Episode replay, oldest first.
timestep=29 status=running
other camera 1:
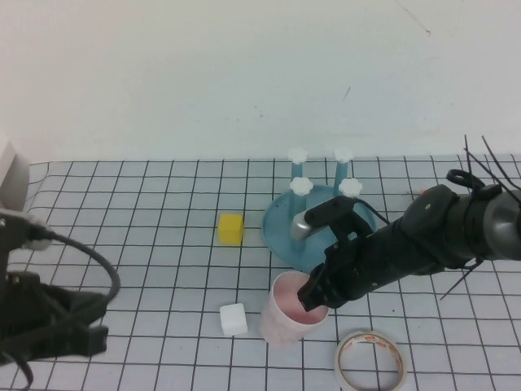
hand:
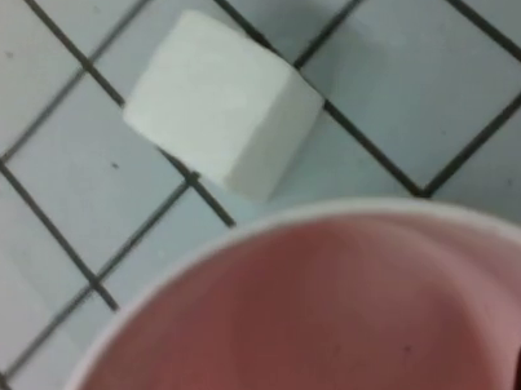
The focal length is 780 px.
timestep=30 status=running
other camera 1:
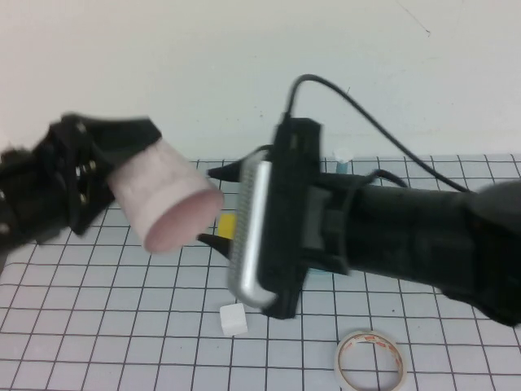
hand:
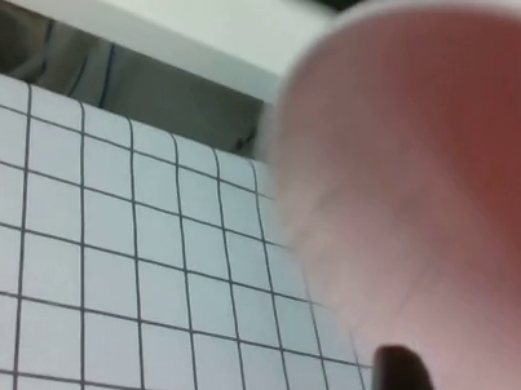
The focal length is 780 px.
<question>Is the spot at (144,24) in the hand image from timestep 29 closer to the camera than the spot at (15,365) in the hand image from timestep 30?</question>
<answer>yep</answer>
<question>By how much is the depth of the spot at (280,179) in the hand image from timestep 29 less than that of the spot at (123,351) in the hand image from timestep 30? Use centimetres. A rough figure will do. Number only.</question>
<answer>27</answer>
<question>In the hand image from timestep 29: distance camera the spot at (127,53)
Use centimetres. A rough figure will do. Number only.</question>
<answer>26</answer>
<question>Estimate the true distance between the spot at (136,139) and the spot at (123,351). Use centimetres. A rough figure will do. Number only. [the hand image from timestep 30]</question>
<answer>18</answer>
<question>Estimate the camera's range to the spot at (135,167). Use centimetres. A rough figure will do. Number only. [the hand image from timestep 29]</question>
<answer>25</answer>
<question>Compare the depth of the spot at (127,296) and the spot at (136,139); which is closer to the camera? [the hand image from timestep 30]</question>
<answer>spot at (127,296)</answer>
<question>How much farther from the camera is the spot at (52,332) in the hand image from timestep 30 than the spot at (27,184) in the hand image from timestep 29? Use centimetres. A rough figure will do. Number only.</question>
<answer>21</answer>
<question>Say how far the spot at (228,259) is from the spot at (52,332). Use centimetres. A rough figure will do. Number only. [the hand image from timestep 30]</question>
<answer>16</answer>
